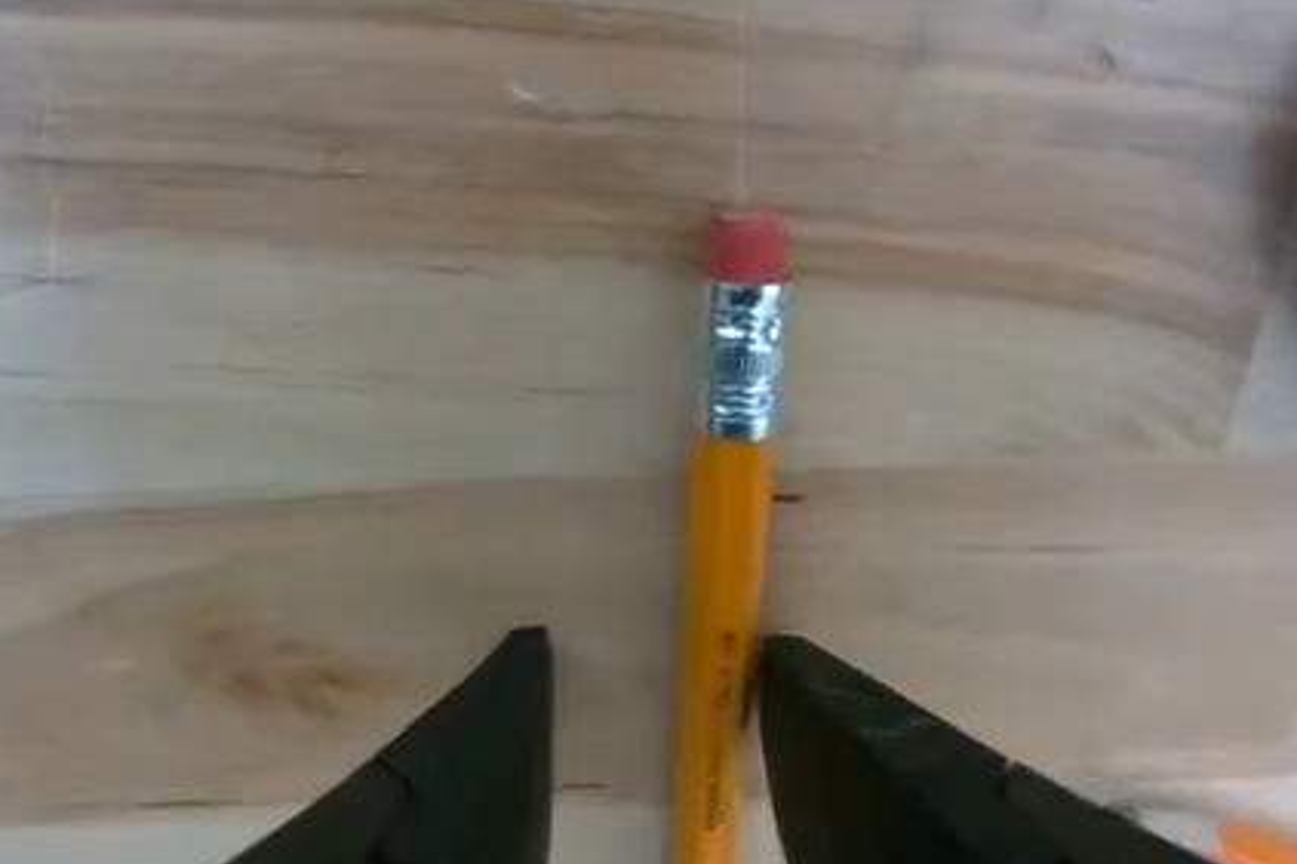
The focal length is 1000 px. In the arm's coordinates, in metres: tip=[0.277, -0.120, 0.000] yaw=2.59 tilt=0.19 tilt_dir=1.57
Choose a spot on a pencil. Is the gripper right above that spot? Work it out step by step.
Pencil: pixel (729, 493)
Where the gripper would land: (664, 681)
Error right in the image ≈ 0.004 m
Error up in the image ≈ 0.026 m
Image right, in the arm's axes = (cos(yaw), sin(yaw)) = (cos(2.59), sin(2.59)) = (-0.852, 0.524)
Image up, in the arm's axes = (-sin(yaw), cos(yaw)) = (-0.524, -0.852)
Move = error right · image right + error up · image up = 0.004 · (-0.852, 0.524) + 0.026 · (-0.524, -0.852) = (-0.017, -0.020) m
Target = tip + move = (0.277, -0.120) + (-0.017, -0.020) = (0.260, -0.140) m
Distance to move = √((-0.017)² + (-0.020)²) = 0.026 m
Lined up (within 0.02 m)? 0.026 ≥ 0.02, so no
